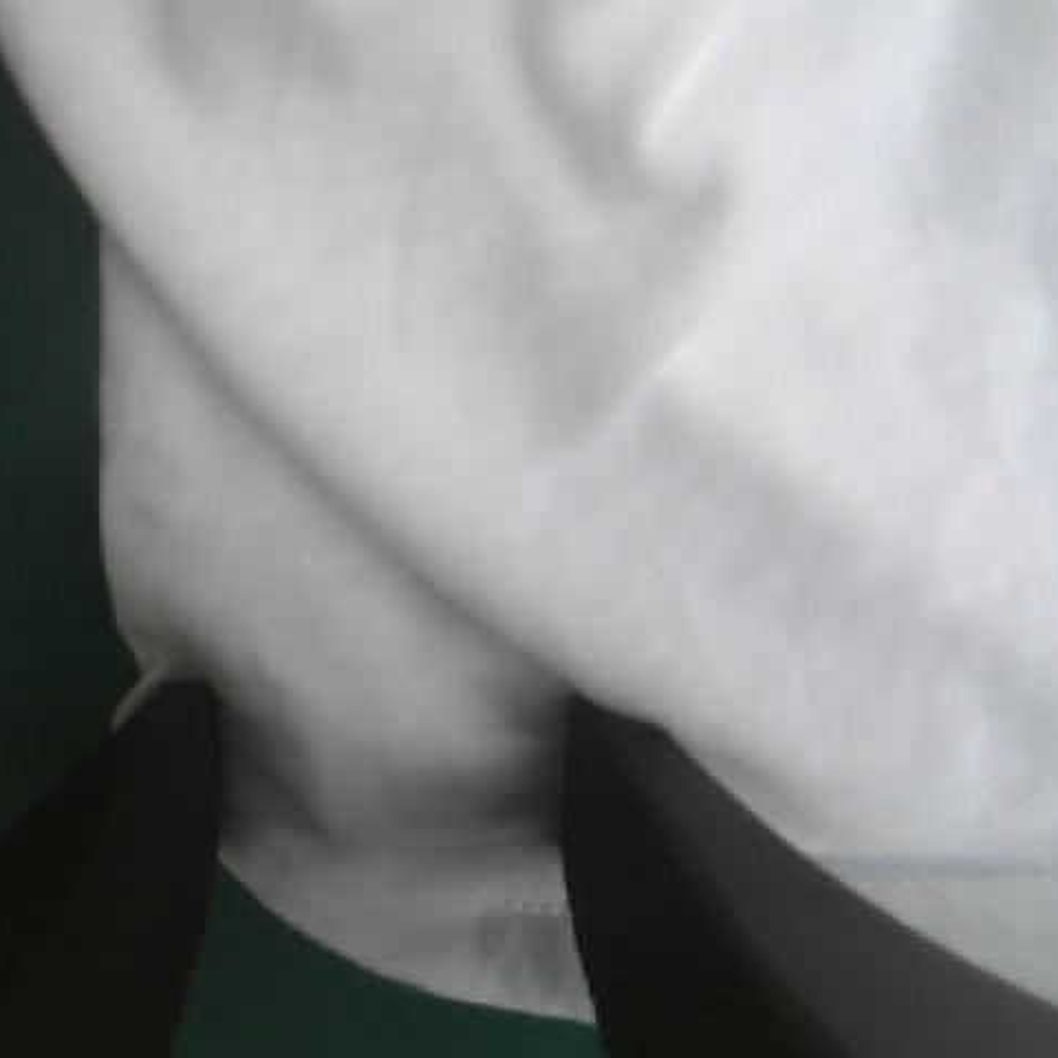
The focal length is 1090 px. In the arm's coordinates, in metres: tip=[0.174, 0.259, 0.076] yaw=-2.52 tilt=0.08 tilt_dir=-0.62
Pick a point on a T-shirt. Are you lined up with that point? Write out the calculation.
T-shirt: at (404, 882)
Where the gripper would land: (390, 764)
Offset right in the picture ≈ 0.001 m
Offset up in the picture ≈ -0.013 m
Picture right, in the arm's axes = (cos(yaw), sin(yaw)) = (cos(-2.52), sin(-2.52)) = (-0.813, -0.582)
Picture up, in the arm's axes = (-sin(yaw), cos(yaw)) = (0.582, -0.813)
Move = offset right × picture right + offset up × picture up = 0.001 × (-0.813, -0.582) + (-0.013) × (0.582, -0.813) = (-0.008, 0.010) m
New position = tip + move = (0.174, 0.259) + (-0.008, 0.010) = (0.166, 0.269) m
Length of the move = √((-0.008)² + 0.010²) = 0.013 m
Lined up (within 0.02 m)? 0.013 < 0.02, so yes
